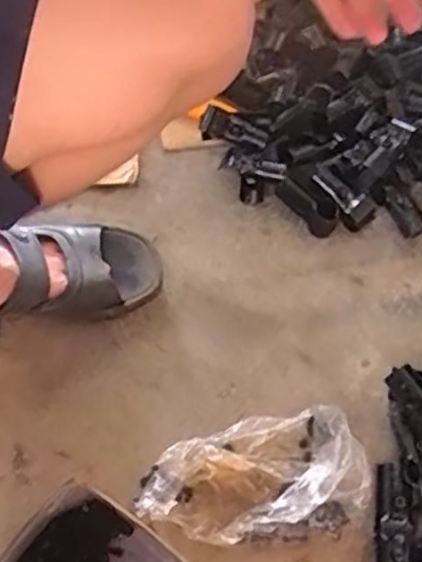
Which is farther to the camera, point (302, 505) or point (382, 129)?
point (382, 129)

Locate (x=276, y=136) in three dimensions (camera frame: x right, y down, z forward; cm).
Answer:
(7.8, -17.4, 88.1)

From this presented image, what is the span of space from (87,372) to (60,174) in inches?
10.70

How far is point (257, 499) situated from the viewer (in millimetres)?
681

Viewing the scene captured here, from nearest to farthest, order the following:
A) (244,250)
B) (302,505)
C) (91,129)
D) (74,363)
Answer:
(91,129) → (302,505) → (74,363) → (244,250)

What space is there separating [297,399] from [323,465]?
7.6 centimetres

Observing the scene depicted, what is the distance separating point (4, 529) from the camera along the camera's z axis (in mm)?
658

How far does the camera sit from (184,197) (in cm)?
86.2

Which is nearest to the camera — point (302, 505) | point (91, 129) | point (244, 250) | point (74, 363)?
point (91, 129)

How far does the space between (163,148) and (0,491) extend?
1.499 ft

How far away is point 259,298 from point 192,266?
0.281 ft

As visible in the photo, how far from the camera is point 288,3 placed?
3.086 ft

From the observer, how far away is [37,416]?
0.718 metres

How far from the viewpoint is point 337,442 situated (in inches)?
27.26

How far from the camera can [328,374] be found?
29.76 inches

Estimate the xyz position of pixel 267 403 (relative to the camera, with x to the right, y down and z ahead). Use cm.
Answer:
(5.8, 12.8, 72.7)

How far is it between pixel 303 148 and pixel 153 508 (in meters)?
0.467

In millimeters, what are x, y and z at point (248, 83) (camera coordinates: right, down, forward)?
(46, -249, 920)

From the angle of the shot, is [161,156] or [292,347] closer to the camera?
[292,347]

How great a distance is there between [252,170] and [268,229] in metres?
0.078

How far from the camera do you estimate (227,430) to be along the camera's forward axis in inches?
27.60

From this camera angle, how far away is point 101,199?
848mm

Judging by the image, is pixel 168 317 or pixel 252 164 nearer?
pixel 168 317
